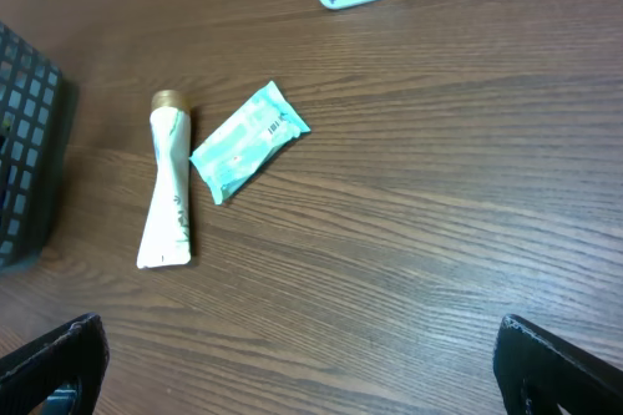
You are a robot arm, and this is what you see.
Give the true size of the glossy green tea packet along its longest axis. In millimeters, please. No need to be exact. around 124 millimetres
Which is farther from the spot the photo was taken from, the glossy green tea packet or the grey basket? the grey basket
